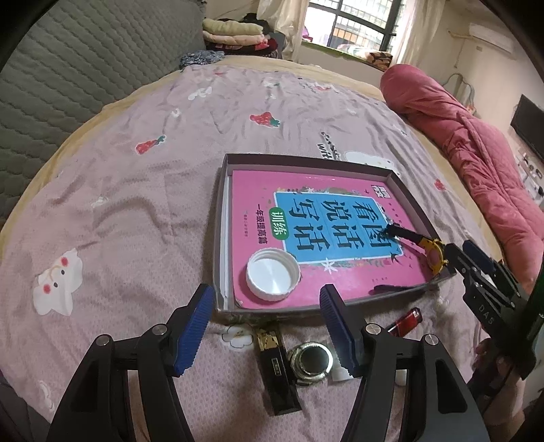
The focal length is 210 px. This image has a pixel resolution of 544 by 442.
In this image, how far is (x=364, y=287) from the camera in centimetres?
21.0

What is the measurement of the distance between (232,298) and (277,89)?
65.0 cm

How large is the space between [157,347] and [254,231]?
0.607 ft

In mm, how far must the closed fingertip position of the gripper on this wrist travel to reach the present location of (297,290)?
79

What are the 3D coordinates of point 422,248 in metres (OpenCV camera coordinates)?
(0.223, 0.022, 0.245)

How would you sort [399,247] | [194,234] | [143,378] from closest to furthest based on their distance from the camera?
[143,378], [194,234], [399,247]

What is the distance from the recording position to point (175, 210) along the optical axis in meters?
0.244

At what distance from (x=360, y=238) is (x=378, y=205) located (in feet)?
0.316

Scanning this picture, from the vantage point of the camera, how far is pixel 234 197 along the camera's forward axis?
27.0 cm

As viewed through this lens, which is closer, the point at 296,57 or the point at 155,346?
the point at 155,346

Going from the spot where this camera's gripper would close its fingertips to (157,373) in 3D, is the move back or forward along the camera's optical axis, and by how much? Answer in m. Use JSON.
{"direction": "back", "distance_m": 0.080}

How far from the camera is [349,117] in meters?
0.524

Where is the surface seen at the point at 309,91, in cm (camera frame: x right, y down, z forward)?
(14.9, -50.8, 62.3)

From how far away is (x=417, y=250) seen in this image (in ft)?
0.834

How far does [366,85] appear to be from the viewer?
3.828 feet

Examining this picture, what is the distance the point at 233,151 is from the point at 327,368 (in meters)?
0.339

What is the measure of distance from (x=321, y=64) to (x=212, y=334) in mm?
3018

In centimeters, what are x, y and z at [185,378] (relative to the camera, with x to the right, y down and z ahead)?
(-6.9, 12.1, 13.4)

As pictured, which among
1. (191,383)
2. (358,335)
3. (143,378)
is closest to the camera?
(143,378)

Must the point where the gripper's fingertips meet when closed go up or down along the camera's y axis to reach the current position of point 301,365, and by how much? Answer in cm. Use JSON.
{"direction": "down", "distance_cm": 7.0}

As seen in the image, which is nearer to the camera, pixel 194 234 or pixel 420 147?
pixel 194 234

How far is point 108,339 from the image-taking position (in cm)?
6.0

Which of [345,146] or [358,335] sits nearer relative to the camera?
[358,335]

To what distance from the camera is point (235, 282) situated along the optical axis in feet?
0.641

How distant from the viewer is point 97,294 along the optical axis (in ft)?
0.505

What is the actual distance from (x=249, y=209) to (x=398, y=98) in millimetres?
1012

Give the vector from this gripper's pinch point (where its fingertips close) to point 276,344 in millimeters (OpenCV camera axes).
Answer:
(7, 60, 29)
